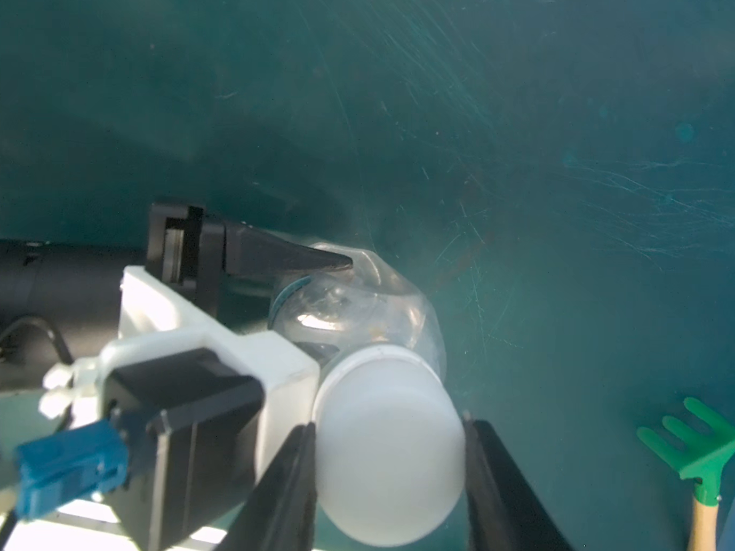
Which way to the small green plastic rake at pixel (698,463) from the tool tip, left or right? Relative to my fingers, the small green plastic rake at pixel (698,463) is on my right.
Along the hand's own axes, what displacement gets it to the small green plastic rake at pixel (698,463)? The TCP reaches the small green plastic rake at pixel (698,463) after a tool-frame translation of 26.5 cm to the right, 19.9 cm down and 13.0 cm forward.
